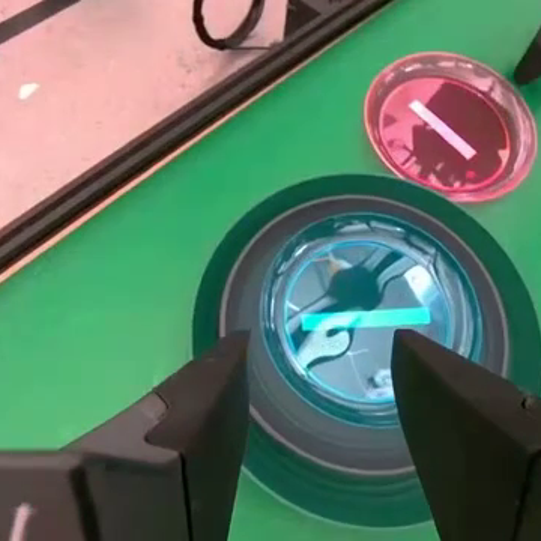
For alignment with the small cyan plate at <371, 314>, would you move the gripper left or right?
right
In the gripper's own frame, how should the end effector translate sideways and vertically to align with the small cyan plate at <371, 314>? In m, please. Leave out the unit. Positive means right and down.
[0.056, 0.088]
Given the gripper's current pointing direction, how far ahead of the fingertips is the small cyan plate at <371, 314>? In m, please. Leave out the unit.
0.218
